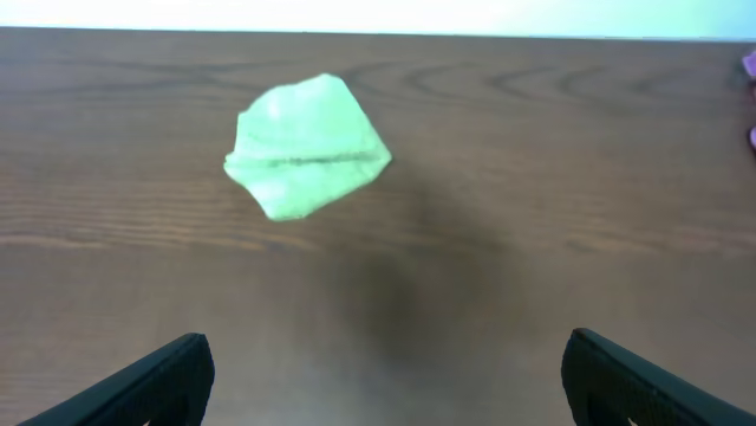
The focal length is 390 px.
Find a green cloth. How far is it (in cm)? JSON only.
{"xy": [311, 153], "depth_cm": 40.3}
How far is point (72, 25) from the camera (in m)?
0.562
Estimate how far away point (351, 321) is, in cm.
34.6
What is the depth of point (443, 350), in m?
0.335
